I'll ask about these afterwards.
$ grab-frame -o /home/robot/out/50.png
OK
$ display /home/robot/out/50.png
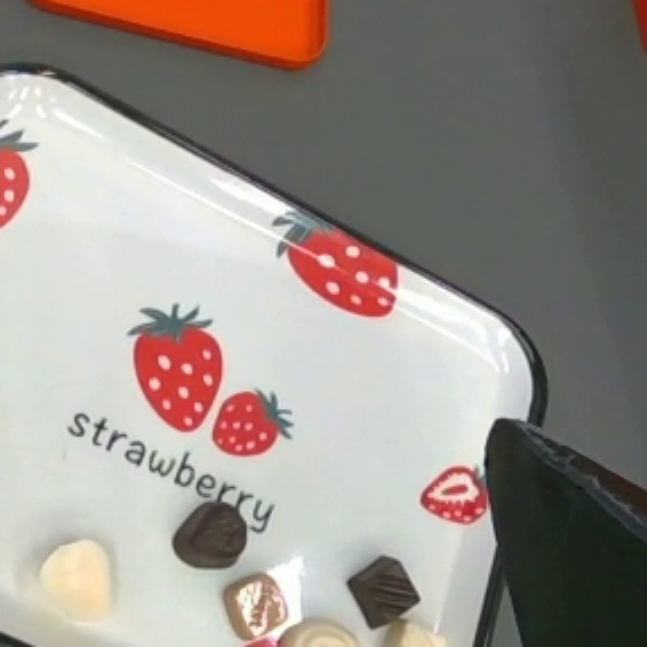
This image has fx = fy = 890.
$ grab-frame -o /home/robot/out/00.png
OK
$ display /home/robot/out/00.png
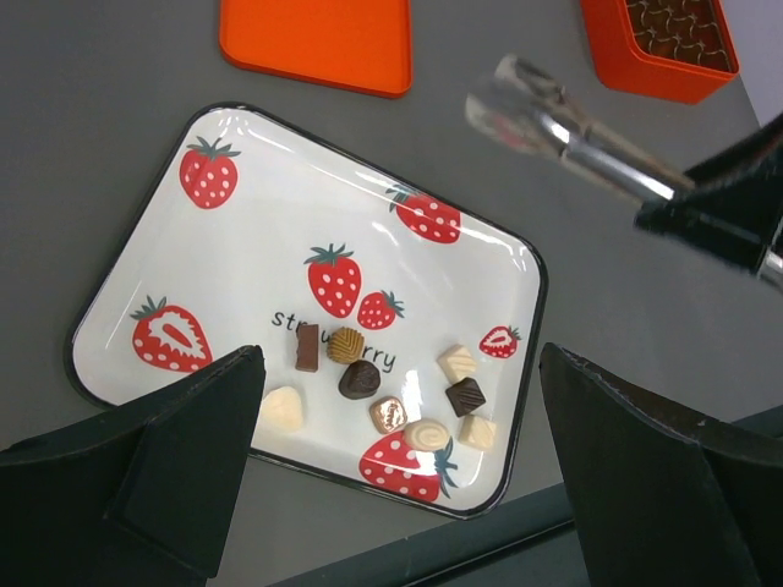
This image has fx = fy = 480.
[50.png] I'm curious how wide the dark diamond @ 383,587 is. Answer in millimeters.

The dark diamond @ 383,587 measures 29 millimeters across.

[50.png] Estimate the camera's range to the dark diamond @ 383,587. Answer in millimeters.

Measured from the camera, the dark diamond @ 383,587 is 424 millimeters away.

